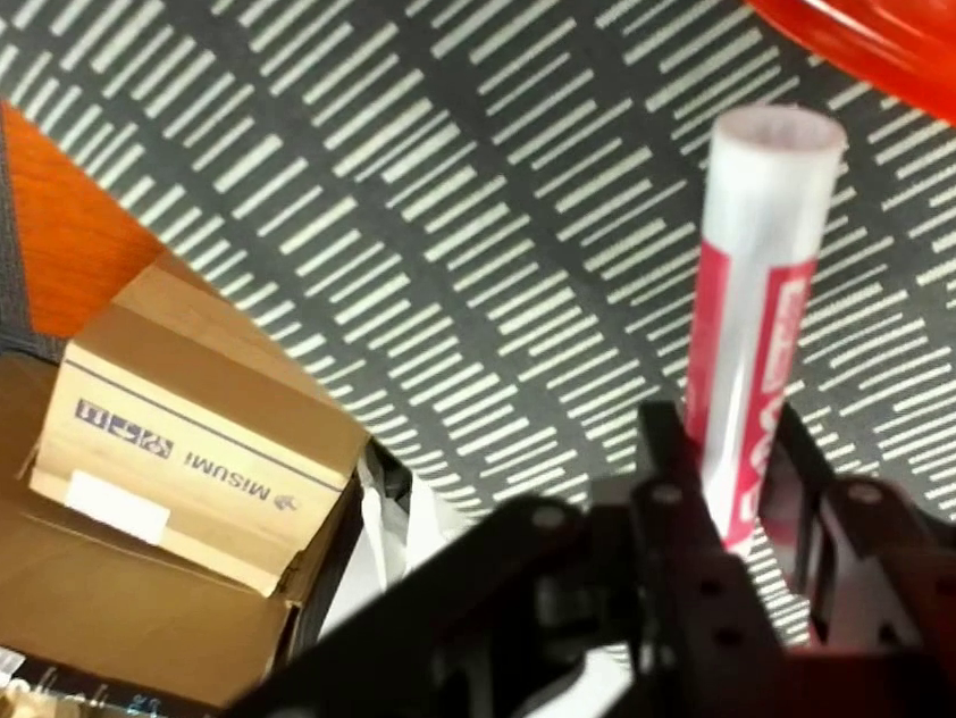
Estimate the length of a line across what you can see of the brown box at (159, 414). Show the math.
Real size ≈ 29.5 cm
Opposite edges: (68, 347), (315, 531)
Apparent size = √((315 - 68)² + (531 - 347)²) = 308 px
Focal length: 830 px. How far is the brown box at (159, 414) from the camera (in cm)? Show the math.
Distance from the camera = focal length × real size / apparent size = 830 × 29.5 / 308 = 79.5 cm
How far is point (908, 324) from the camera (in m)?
0.199
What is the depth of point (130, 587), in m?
0.910
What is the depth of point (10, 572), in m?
0.872
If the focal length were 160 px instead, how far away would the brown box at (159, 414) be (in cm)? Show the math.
Distance from the camera = focal length × real size / apparent size = 160 × 29.5 / 308 = 15.3 cm
